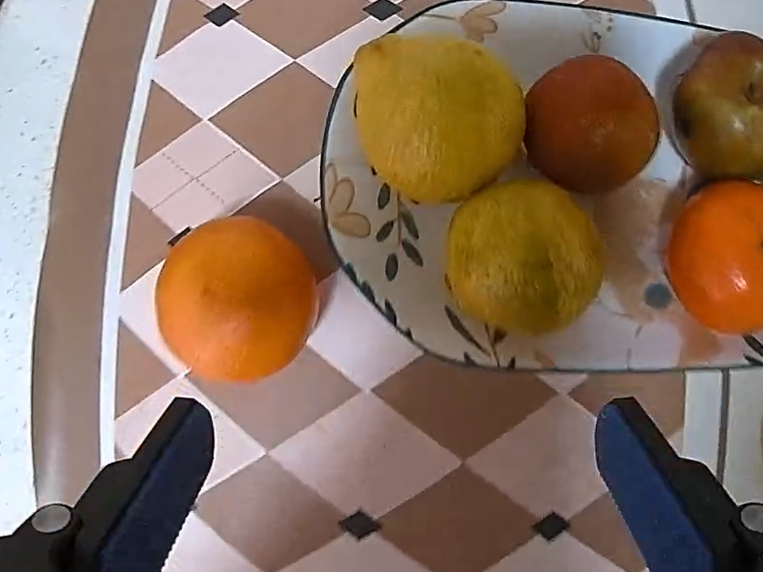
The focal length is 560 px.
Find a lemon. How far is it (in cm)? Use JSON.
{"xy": [440, 109], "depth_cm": 17.5}
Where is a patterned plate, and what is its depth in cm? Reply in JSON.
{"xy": [385, 241], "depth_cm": 22.4}
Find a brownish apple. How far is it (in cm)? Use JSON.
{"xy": [743, 114], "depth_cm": 18.2}
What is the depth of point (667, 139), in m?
0.237
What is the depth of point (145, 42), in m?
0.261
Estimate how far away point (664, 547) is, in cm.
7.7
